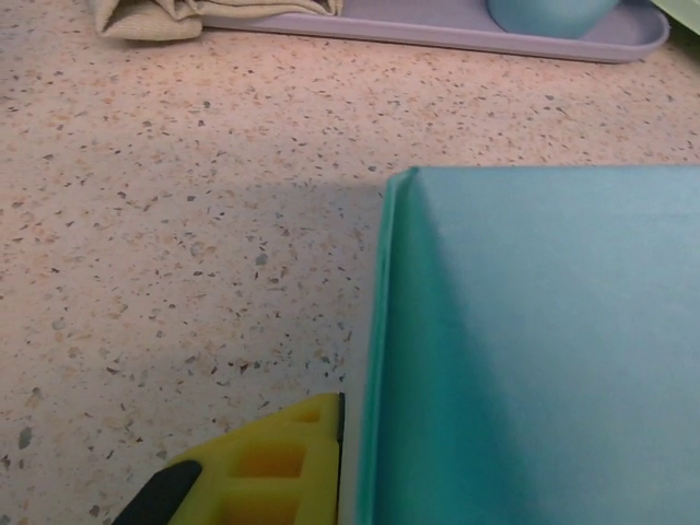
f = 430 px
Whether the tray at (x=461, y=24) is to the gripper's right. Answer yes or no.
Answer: yes
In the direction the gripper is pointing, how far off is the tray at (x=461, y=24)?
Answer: 8 in
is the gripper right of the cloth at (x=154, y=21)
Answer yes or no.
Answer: yes
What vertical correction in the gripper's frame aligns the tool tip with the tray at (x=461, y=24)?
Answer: up: 3 in
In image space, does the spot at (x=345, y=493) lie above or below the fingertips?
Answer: below
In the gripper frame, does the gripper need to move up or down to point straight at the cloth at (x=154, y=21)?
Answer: up
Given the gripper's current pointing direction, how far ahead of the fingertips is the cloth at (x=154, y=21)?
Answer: 6 in
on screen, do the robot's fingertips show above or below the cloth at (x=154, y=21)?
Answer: below
